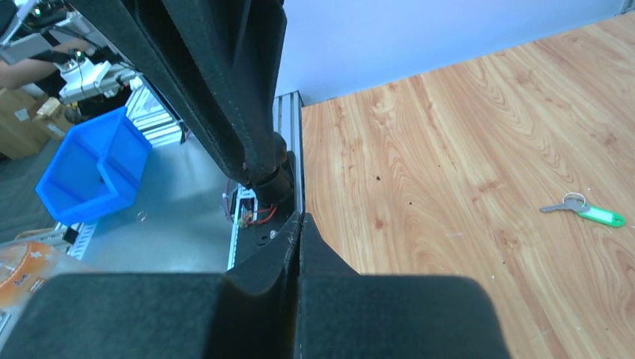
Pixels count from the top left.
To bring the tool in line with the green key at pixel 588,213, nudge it right.
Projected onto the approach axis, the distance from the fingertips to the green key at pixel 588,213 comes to 14.5 centimetres.
